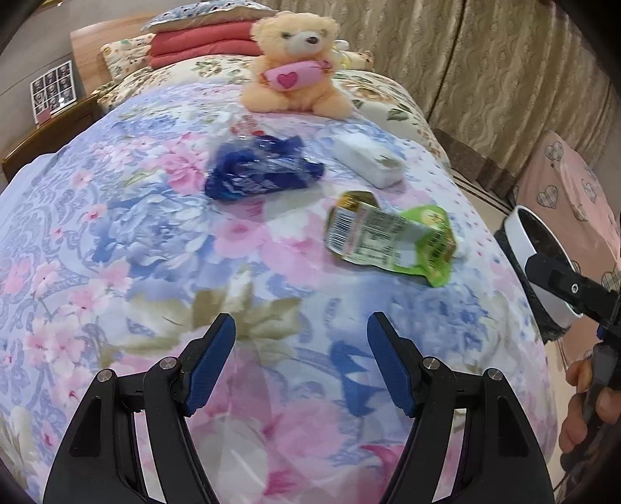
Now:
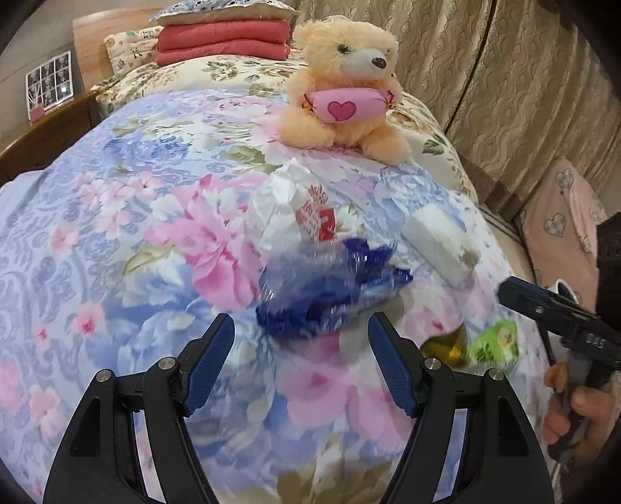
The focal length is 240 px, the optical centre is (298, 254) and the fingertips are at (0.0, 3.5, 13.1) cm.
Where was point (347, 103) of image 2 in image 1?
[290, 73]
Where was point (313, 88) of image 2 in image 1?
[268, 68]
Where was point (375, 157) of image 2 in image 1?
[324, 114]
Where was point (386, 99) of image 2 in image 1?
[321, 65]
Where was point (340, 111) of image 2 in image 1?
[287, 80]
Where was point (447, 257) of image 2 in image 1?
[365, 161]
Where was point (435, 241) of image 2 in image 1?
[354, 152]
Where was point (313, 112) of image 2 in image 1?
[268, 85]
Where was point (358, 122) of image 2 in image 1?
[304, 89]
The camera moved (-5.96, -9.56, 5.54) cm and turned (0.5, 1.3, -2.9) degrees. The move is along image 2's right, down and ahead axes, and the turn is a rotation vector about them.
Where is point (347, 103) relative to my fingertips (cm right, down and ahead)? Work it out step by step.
Match in image 1: (290, 73)
Lens distortion: too large to triangulate
Depth by eye ~ 22.8 cm
Right of the camera ~ 5.5 cm
Down from the camera ~ -17.1 cm
Offset = (right, down, depth) - fingertips = (5.5, -17.1, 22.8) - (0.0, 3.5, 13.1) = (5.5, -20.6, 9.7) cm
Would the fingertips close on that exact spot? no
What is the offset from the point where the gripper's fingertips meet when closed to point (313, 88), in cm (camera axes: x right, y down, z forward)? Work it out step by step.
Match in image 1: (268, 68)
Lens distortion: too large to triangulate
Depth by eye ~ 24.3 cm
Right of the camera ~ 1.8 cm
Down from the camera ~ -20.4 cm
Offset = (right, down, depth) - fingertips = (1.8, -20.4, 24.3) - (0.0, 3.5, 13.1) = (1.8, -23.9, 11.2) cm
Would the fingertips close on that exact spot? no
